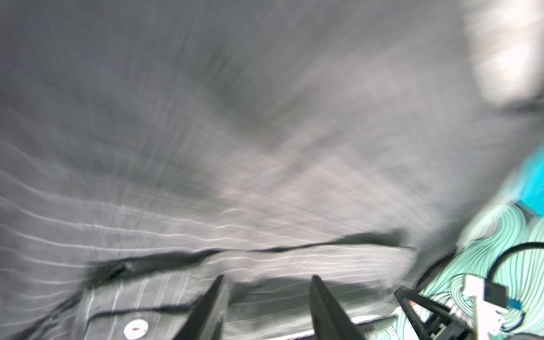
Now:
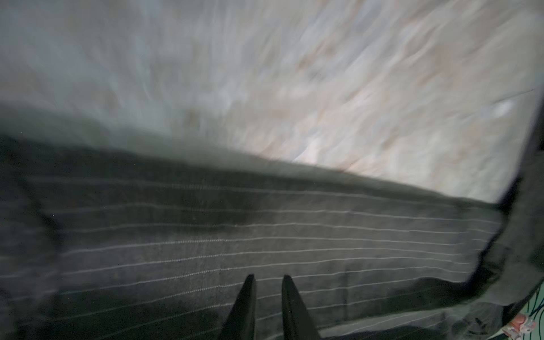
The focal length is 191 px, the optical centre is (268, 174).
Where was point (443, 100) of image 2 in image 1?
[451, 90]
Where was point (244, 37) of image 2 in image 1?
out of view
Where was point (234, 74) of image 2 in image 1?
out of view
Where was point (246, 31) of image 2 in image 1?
out of view
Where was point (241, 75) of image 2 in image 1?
out of view
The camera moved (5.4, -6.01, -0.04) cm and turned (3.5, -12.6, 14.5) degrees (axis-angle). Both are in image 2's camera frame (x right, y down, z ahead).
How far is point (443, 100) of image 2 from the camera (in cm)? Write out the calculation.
Same point in image 1: (451, 90)
Lens distortion: small
With the camera's turn undone = (451, 90) rotated by (-3.5, 12.6, -14.5) degrees = (508, 24)
Parallax in y = 24 − 100 = -76 px
Pixels from centre = 24 − 174 = -150 px
Depth = (focal length × move down − pixels from centre × move ahead) / parallax = (191 × (-6.01) − (-150) × (-0.04)) / (-76) = (-1147.91 − 6) / (-76) = -1153.91 / (-76) = 15.2 cm
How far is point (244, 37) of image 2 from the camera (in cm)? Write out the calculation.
Same point in image 1: out of view, so can't triangulate
Depth by eye ≈ 9.5 cm
